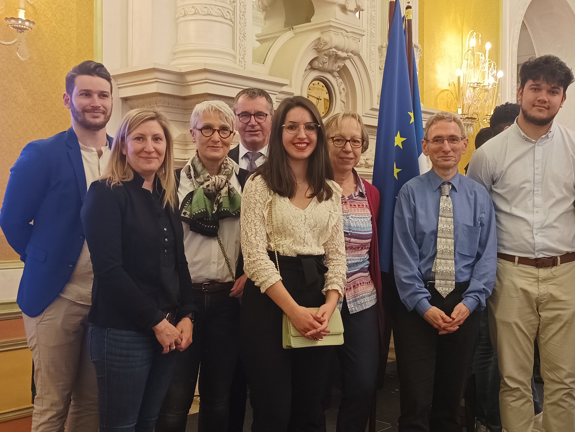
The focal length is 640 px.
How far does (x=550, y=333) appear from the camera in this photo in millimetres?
2482

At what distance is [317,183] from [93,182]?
72 centimetres

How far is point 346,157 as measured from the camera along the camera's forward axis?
2.46 meters

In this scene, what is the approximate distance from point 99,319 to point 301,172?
2.67 feet

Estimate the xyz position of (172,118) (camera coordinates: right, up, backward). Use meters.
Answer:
(-0.64, 0.54, -3.62)

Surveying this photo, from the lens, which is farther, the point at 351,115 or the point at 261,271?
the point at 351,115

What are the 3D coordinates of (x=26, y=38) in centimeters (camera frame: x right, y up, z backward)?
(-128, 87, -325)

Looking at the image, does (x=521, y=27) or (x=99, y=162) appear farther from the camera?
(x=521, y=27)

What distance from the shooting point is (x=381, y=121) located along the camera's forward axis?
3246 mm

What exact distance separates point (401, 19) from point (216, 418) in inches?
93.6

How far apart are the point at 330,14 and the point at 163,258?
301 centimetres

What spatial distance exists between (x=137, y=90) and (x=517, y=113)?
209 cm

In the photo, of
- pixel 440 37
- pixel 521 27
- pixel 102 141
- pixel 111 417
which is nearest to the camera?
pixel 111 417

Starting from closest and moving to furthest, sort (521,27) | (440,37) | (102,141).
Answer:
(102,141)
(440,37)
(521,27)

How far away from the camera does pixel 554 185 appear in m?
2.52

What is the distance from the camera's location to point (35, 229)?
7.35 feet

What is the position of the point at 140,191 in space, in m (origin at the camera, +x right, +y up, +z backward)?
(-0.46, 0.08, -2.06)

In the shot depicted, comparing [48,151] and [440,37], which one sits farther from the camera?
[440,37]

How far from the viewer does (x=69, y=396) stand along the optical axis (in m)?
2.26

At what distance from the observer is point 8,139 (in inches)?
127

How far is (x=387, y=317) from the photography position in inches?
111

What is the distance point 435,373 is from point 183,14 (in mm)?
2407

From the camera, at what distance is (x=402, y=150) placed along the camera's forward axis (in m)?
3.16
